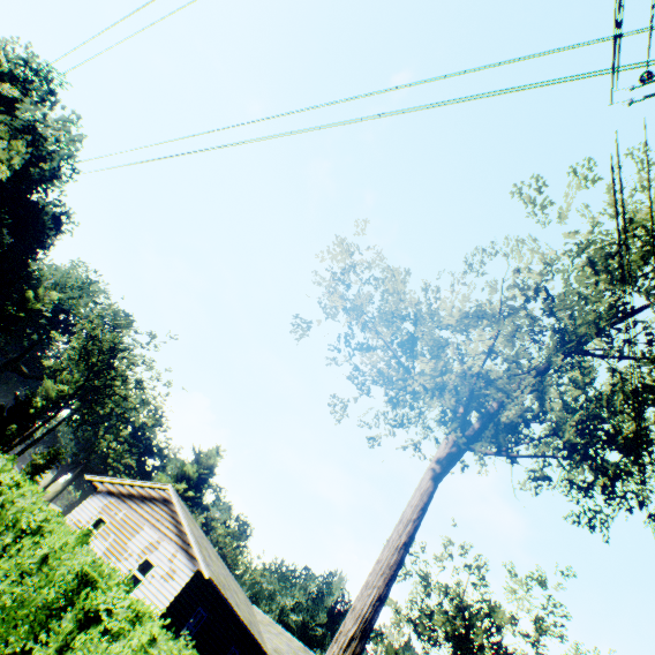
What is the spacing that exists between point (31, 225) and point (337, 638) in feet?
204

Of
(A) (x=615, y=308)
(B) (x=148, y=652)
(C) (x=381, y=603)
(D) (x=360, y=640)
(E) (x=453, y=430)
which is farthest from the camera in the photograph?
(E) (x=453, y=430)

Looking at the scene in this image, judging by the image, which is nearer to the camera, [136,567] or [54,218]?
[136,567]

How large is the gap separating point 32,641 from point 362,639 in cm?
566

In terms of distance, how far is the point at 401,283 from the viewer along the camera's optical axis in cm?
1629

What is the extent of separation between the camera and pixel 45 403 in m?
64.1

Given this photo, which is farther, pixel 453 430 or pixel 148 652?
pixel 453 430

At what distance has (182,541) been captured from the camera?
19380 millimetres

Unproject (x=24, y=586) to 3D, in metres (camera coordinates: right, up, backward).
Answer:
(-5.34, -4.59, -6.52)

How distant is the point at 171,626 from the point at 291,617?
52.1 m

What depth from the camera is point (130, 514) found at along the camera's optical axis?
21.5 metres

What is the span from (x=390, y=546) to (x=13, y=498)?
8692 mm

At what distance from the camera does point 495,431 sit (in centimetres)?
881

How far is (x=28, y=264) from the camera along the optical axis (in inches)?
1947

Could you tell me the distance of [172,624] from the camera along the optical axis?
56.4 ft

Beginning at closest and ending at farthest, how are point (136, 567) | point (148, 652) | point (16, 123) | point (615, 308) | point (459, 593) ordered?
point (148, 652) < point (615, 308) < point (136, 567) < point (459, 593) < point (16, 123)

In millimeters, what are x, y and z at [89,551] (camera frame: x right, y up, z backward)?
(-4497, -4264, -6983)

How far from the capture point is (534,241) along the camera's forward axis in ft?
29.6

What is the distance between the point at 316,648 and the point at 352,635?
7130 centimetres

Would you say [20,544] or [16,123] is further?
[16,123]

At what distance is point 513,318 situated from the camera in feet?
46.8

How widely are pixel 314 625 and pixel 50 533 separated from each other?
7072 cm

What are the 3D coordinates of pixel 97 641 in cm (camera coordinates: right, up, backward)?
(-354, -486, -567)
